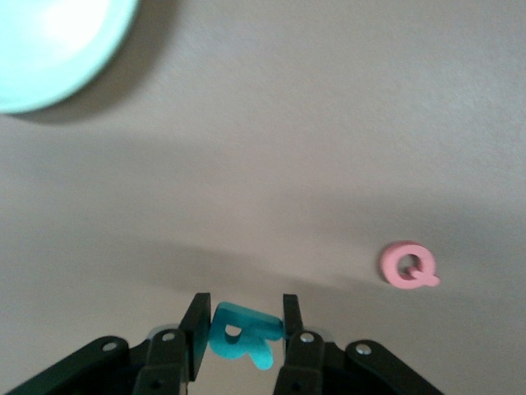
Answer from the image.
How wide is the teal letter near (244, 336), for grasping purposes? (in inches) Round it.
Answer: ~1 inch
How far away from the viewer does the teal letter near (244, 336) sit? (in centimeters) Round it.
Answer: ~15 centimeters
